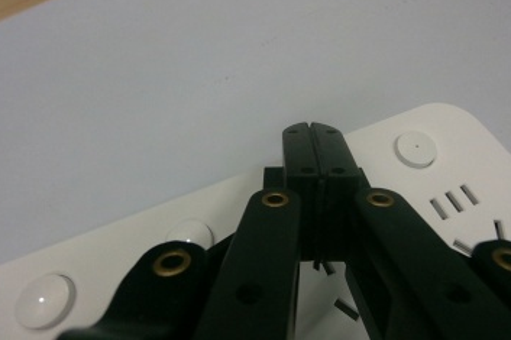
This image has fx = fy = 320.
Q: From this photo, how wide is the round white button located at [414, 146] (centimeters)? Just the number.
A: 1.5
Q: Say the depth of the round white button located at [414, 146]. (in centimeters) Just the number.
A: 11.5
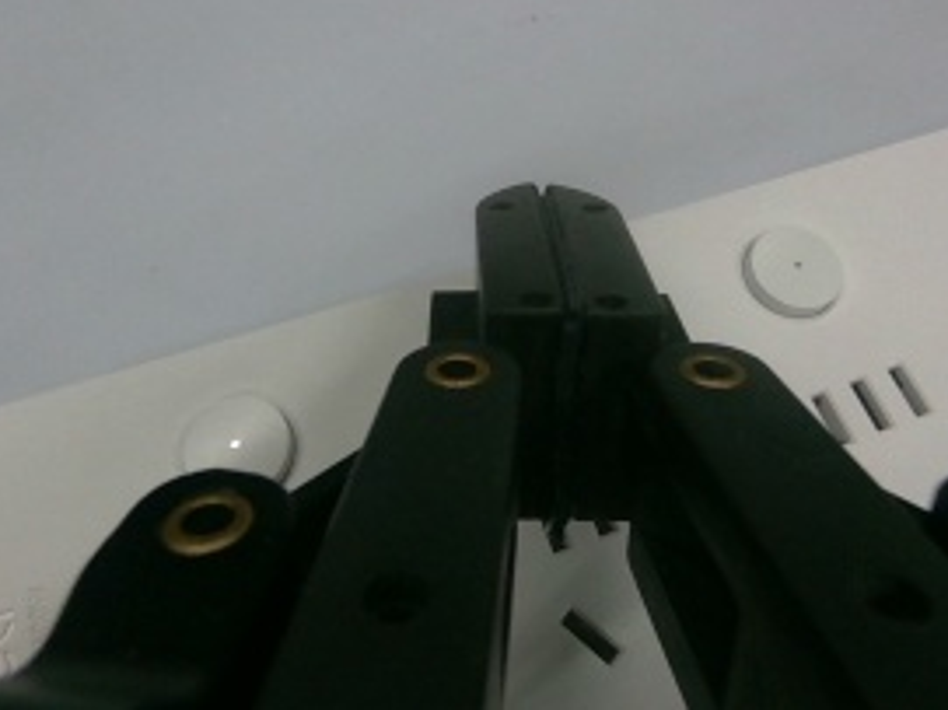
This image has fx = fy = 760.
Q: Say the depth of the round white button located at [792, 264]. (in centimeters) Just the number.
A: 11.7
